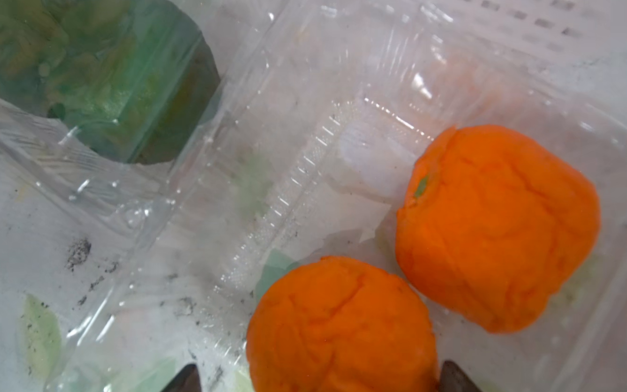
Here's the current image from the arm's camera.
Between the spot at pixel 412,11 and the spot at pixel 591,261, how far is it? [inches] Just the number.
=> 5.5
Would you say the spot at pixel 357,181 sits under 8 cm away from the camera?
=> no
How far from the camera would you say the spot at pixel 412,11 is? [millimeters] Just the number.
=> 166
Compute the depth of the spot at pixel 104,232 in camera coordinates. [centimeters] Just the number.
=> 17.6
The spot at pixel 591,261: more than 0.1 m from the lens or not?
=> yes
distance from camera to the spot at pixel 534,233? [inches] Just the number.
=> 4.1
